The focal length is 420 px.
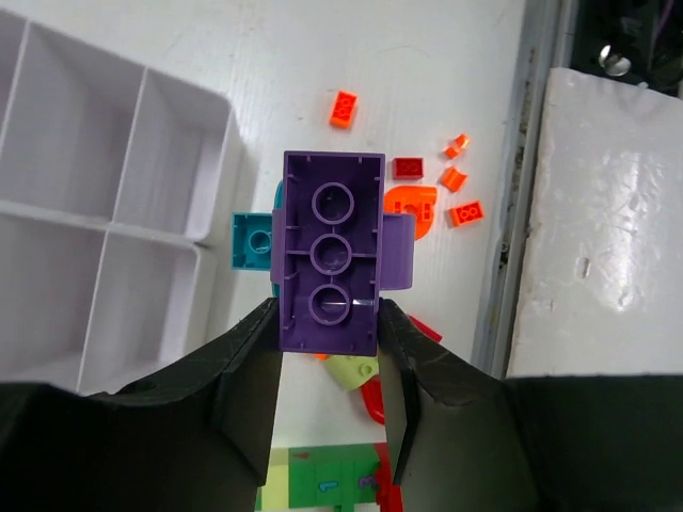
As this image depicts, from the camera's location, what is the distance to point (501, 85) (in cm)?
36.2

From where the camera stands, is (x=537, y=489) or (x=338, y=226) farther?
(x=338, y=226)

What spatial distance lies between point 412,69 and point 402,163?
84mm

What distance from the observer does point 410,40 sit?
0.352 meters

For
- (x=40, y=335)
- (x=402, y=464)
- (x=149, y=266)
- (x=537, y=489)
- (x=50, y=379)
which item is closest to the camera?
(x=537, y=489)

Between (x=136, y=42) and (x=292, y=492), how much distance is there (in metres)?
0.361

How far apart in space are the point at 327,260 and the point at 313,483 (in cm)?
23.1

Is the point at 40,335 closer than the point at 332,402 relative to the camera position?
Yes

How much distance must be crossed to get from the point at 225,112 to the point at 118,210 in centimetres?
9.5

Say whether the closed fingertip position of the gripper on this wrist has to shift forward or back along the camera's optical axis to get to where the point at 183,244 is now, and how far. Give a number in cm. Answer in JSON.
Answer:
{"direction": "forward", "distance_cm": 10.4}

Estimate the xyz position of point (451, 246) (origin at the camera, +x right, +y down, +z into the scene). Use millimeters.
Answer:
(90, -13, 352)

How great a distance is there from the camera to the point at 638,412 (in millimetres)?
32

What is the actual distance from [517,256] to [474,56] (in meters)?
0.178

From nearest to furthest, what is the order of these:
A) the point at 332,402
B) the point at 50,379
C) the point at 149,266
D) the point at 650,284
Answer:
the point at 50,379, the point at 149,266, the point at 332,402, the point at 650,284

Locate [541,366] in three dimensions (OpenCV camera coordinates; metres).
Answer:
(0.169, 0.090, 0.356)

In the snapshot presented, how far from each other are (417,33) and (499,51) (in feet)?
0.247

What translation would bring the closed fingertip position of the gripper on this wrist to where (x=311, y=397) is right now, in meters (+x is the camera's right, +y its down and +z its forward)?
(-0.021, 0.092, 0.183)

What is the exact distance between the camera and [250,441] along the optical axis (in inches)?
3.82

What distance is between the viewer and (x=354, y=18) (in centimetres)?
34.6

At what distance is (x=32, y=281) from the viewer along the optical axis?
0.249m

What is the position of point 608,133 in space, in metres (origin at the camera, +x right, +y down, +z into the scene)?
(0.237, -0.115, 0.371)

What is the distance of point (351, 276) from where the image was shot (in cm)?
13.6

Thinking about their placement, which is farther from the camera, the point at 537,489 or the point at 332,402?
the point at 332,402

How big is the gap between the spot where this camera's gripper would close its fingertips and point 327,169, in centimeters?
4.8

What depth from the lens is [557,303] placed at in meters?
0.360

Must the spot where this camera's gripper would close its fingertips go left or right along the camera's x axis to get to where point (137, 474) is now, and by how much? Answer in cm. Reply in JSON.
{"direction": "left", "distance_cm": 2.1}

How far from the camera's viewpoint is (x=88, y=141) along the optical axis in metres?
0.282
